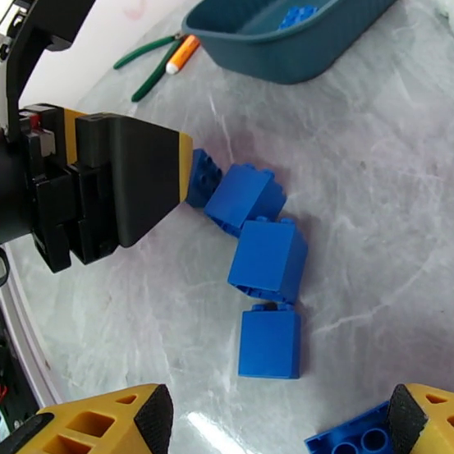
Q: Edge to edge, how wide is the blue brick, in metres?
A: 0.034 metres
